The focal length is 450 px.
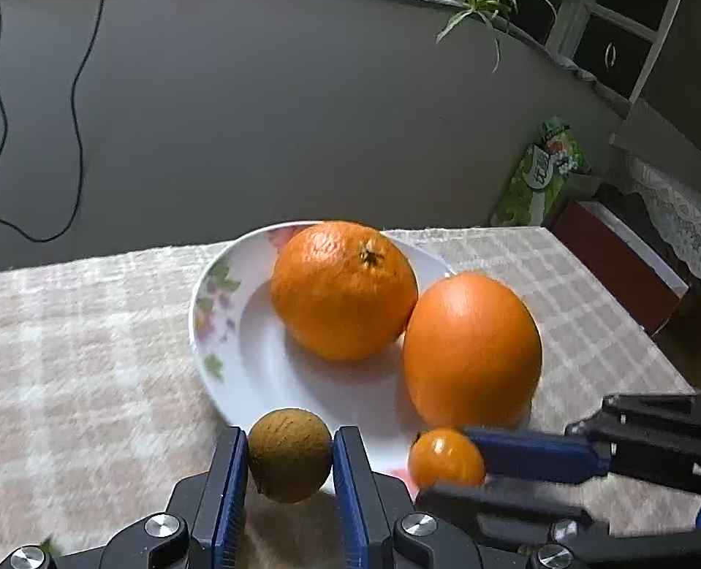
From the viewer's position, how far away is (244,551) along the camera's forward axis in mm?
150

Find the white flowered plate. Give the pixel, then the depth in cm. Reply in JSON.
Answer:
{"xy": [201, 314], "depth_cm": 19.4}

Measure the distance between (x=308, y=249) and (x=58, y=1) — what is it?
15.14 inches

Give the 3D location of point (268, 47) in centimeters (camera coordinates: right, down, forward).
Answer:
(-9.0, -29.0, 48.7)

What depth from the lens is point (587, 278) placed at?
1.436 ft

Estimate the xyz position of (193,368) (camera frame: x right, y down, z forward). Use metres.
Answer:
(-0.077, 0.041, 0.209)

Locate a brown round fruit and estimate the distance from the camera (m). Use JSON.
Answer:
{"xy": [289, 456], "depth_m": 0.112}

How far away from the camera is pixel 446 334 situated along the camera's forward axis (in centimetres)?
18.3

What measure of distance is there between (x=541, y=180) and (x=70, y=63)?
842 mm

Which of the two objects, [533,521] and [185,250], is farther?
[185,250]

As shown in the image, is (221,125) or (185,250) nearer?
(185,250)

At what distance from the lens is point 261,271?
0.24 meters

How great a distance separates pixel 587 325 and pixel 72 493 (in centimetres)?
40.1

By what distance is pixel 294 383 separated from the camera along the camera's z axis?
0.21 metres

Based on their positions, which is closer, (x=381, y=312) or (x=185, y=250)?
(x=381, y=312)

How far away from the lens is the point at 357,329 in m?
0.20

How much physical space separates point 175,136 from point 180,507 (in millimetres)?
511

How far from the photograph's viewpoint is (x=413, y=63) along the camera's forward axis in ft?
2.00

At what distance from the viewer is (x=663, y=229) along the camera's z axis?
1047mm

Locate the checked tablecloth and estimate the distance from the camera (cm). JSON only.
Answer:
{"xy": [7, 365], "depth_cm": 16.9}
